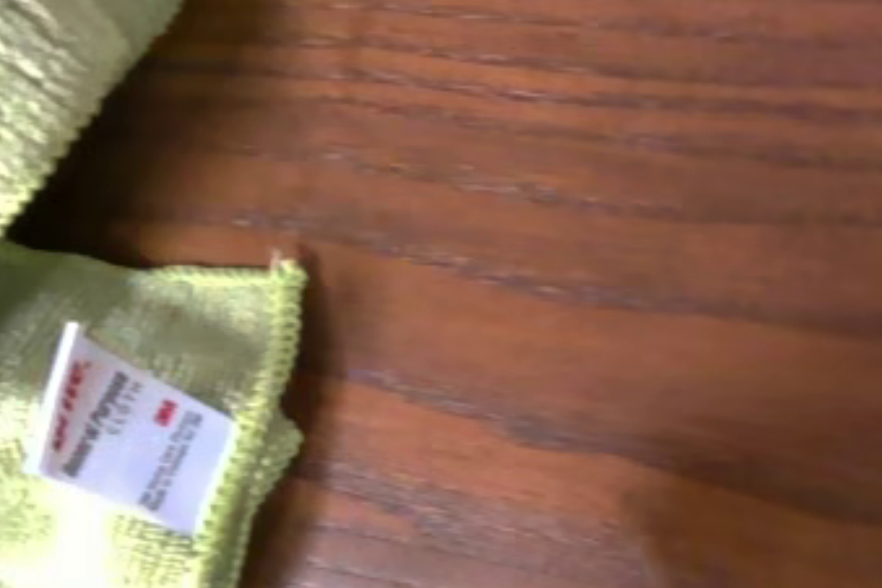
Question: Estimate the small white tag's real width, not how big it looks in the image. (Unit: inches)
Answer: 0.8in.

